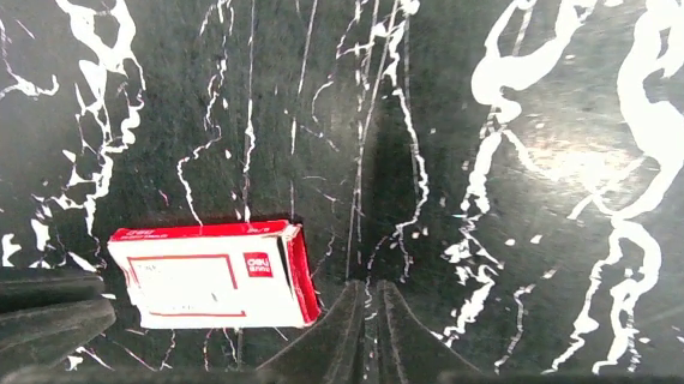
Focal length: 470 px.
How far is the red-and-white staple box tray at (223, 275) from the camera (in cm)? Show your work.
Physical size ≈ 7.0 cm
Edge pixels: (127, 283), (309, 272)
Apparent size = √((309 - 127)² + (283 - 272)²) = 182 px
Depth = focal length · physical size / apparent size = 470 · 7.0 / 182 = 18.1 cm
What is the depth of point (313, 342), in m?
0.097
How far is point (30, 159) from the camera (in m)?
0.173
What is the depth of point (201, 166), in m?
0.163
